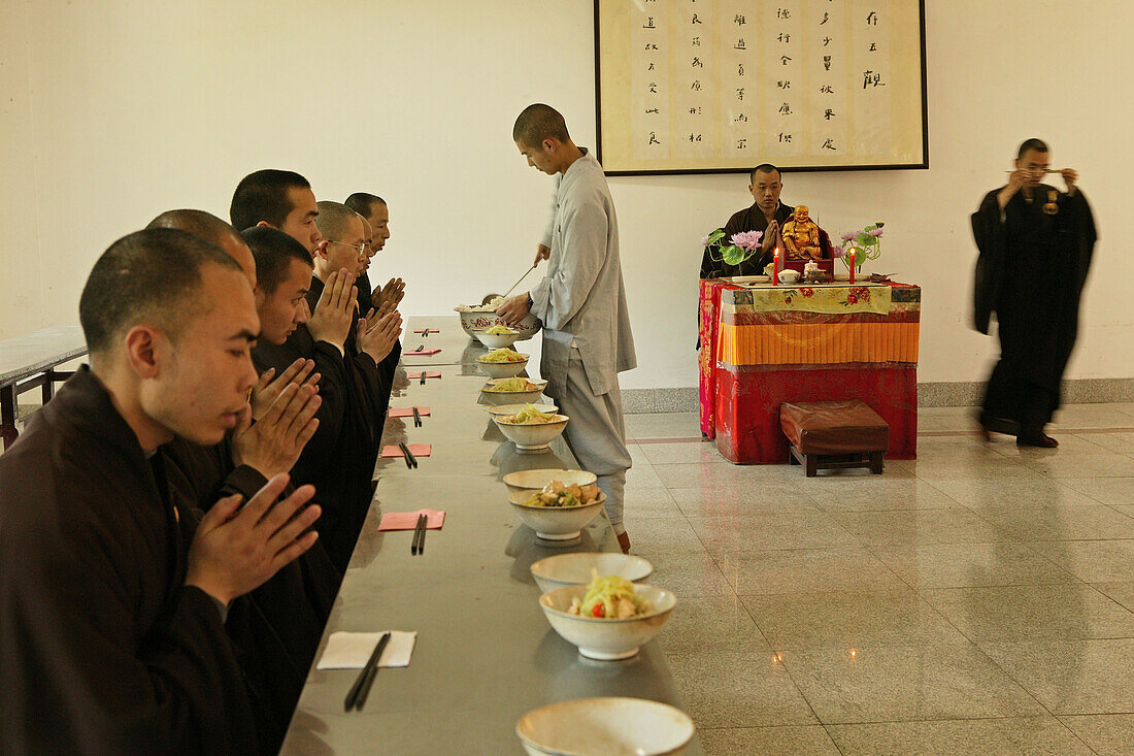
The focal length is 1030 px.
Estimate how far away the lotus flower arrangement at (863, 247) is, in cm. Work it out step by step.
Edges: (835, 248), (880, 248)
Real size ~ 24.4 cm
Size in the image = 880 - 835 = 45 px
Distance = focal length * real size / size in the image = 1030 * 24.4 / 45 = 558.5 cm
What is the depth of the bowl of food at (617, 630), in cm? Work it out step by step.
Edges: (546, 619), (676, 601)
Real size ~ 16.2 cm
Size in the image = sqrt((676 - 546)**2 + (619 - 601)**2) = 131 px
Distance = focal length * real size / size in the image = 1030 * 16.2 / 131 = 127.4 cm
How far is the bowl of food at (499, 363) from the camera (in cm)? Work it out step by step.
Edges: (475, 361), (528, 358)
Real size ~ 18.7 cm
Size in the image = sqrt((528 - 475)**2 + (361 - 358)**2) = 53 px
Distance = focal length * real size / size in the image = 1030 * 18.7 / 53 = 363.4 cm
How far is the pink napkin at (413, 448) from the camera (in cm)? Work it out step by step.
Edges: (380, 451), (431, 450)
Real size ~ 12.0 cm
Size in the image = sqrt((431 - 380)**2 + (451 - 450)**2) = 51 px
Distance = focal length * real size / size in the image = 1030 * 12.0 / 51 = 242.4 cm
